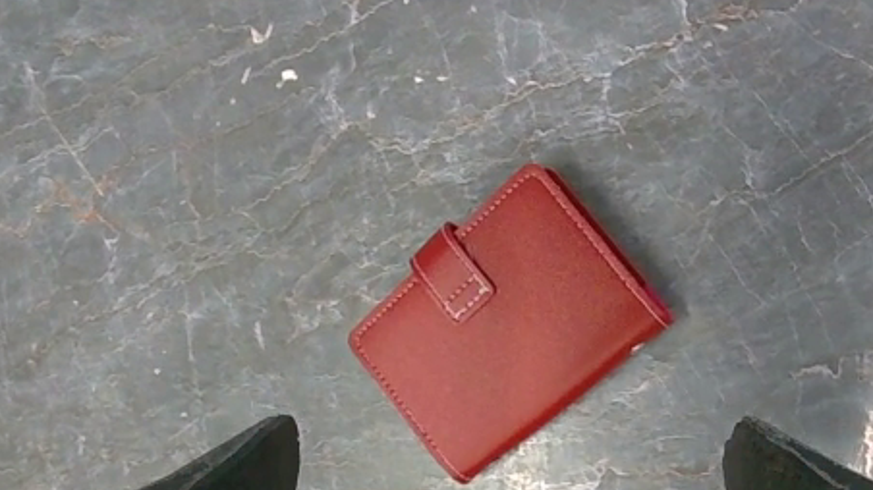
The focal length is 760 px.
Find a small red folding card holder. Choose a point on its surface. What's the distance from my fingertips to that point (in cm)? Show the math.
Where the fingertips would meet: at (507, 433), depth ≈ 14.9 cm
Small red folding card holder: at (506, 319), depth ≈ 28.0 cm
Ahead = object depth - fingertip depth = 28.0 - 14.9 = 13.1 cm
Right of the fingertips ≈ -0.2 cm
Down from the fingertips ≈ -2.7 cm
Distance = √(ahead² + right² + down²) = √(13.1² + (-0.2)² + (-2.7)²) = 13.4 cm
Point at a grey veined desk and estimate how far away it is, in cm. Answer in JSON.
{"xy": [831, 110], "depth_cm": 25.5}
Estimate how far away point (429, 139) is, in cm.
30.8
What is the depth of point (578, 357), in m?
0.275
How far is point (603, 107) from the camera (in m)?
0.282
